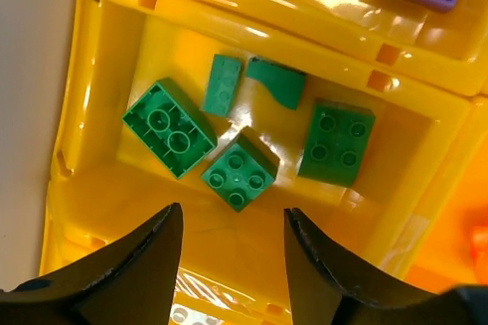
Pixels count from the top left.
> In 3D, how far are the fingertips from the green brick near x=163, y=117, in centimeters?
9.4cm
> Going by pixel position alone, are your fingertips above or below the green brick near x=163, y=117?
below
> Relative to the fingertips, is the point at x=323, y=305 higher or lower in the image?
lower
